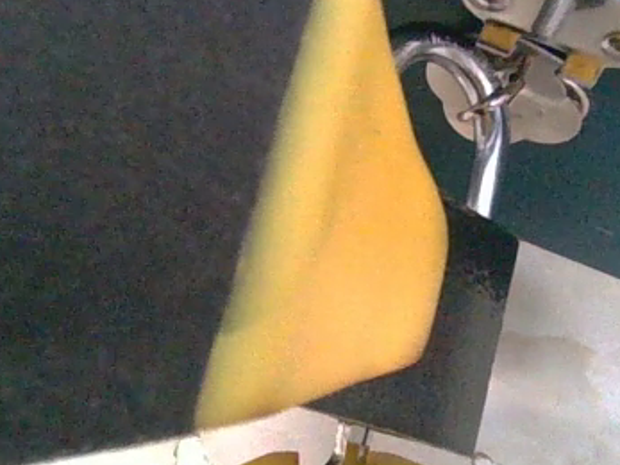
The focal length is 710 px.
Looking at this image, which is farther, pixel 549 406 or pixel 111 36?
pixel 549 406

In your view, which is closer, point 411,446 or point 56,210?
point 56,210

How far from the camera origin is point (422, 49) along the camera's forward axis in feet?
0.304

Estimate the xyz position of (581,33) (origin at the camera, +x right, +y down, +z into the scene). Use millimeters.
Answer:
(31, -23, 80)

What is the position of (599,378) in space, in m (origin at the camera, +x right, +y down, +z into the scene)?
(0.053, 0.027, 0.128)

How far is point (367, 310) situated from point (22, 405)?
31 mm

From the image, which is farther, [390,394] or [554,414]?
[554,414]

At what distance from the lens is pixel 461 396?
84 millimetres

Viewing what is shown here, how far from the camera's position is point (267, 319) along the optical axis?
44mm

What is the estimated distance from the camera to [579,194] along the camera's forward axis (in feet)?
0.379

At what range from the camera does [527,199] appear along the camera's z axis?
0.406ft

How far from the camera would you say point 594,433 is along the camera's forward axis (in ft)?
0.407

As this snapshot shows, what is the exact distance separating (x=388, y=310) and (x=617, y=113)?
51 millimetres

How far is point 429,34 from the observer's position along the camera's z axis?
92 millimetres

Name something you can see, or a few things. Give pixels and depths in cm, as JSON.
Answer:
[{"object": "hasp", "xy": [558, 33], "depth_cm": 8.1}, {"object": "small dark padlock", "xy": [456, 328], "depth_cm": 8.2}]

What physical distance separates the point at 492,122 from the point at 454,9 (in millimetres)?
17

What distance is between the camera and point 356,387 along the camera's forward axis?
0.238 feet
